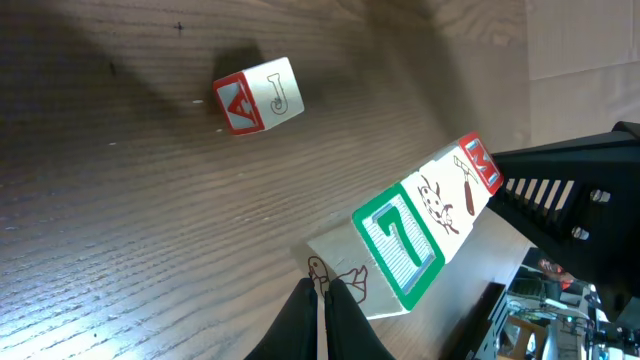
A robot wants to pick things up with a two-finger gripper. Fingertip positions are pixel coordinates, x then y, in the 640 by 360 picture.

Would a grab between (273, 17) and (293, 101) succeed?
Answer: No

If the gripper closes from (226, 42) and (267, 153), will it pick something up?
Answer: Yes

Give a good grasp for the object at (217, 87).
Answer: [[227, 50], [266, 145]]

